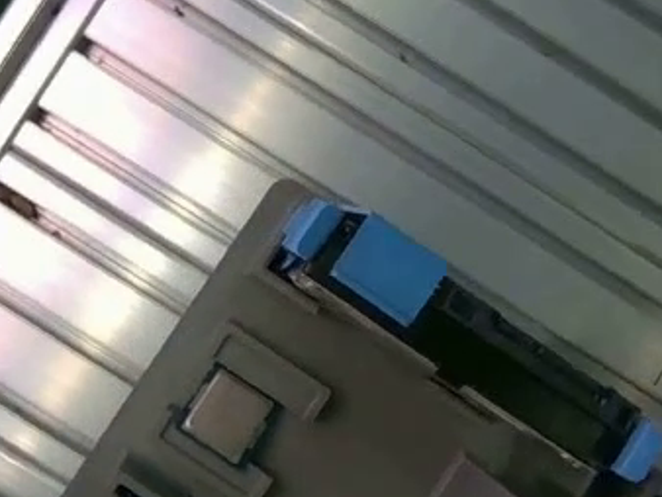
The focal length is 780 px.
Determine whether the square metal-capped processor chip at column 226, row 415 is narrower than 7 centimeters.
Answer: Yep.
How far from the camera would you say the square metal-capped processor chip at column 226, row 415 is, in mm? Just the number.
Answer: 350
